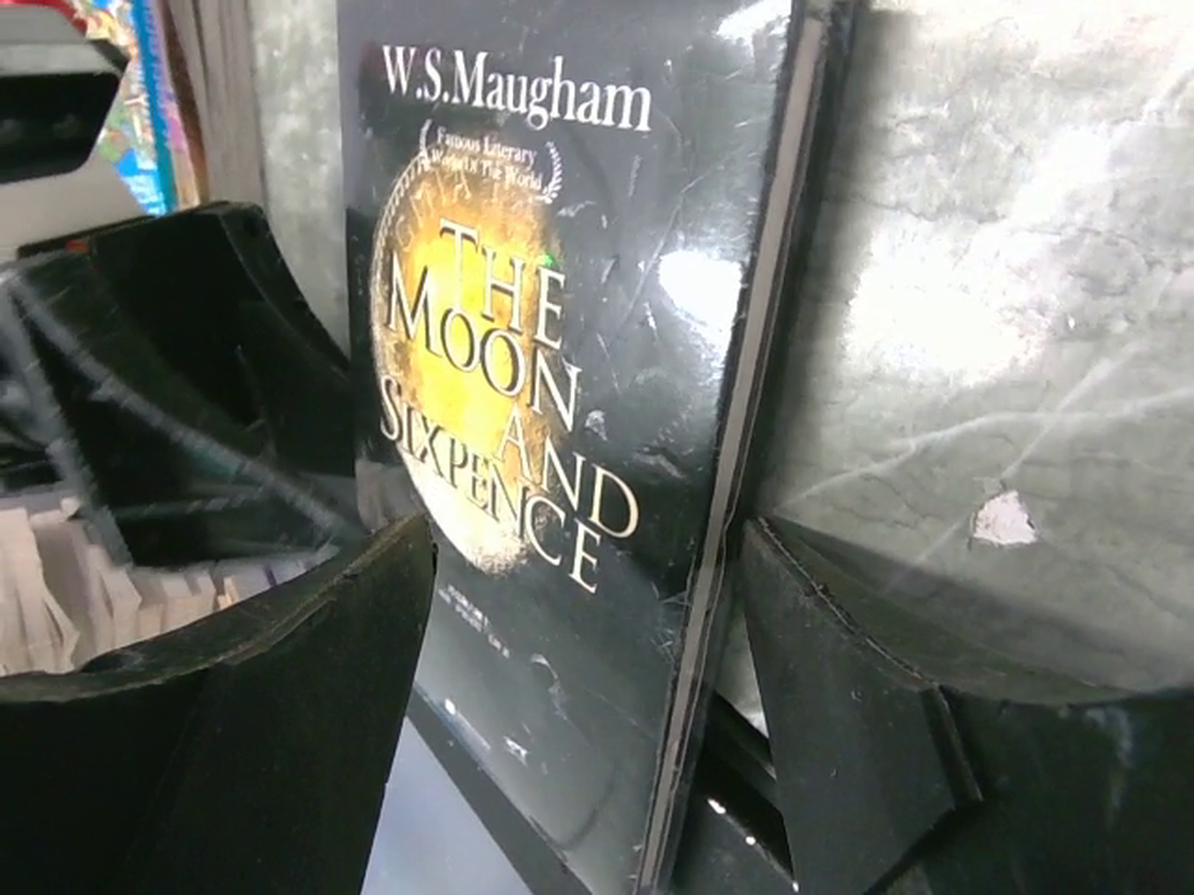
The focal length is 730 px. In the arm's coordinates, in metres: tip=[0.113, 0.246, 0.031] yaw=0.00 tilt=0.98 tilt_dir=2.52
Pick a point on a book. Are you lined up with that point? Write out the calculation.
Book: at (573, 172)
Where the gripper would land, going straight down: (625, 519)
Error right in the picture ≈ -0.017 m
Error up in the picture ≈ 0.069 m
Picture right, in the arm's axes = (cos(yaw), sin(yaw)) = (cos(0.00), sin(0.00)) = (1.000, 0.000)
Picture up, in the arm's axes = (-sin(yaw), cos(yaw)) = (0.000, 1.000)
Move = error right * picture right + error up * picture up = -0.017 * (1.000, 0.000) + 0.069 * (0.000, 1.000) = (-0.017, 0.069) m
Goal = tip + move = (0.113, 0.246) + (-0.017, 0.069) = (0.096, 0.315) m
Distance to move = sqrt((-0.017)^2 + 0.069^2) = 0.071 m
Lined up (within 0.02 m)? 0.071 >= 0.02, so no
